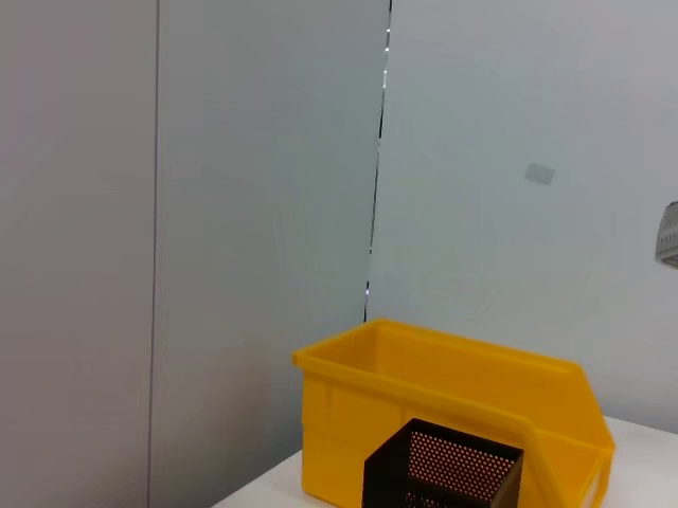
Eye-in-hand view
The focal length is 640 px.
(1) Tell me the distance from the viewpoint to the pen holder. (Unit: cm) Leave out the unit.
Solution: 40.6
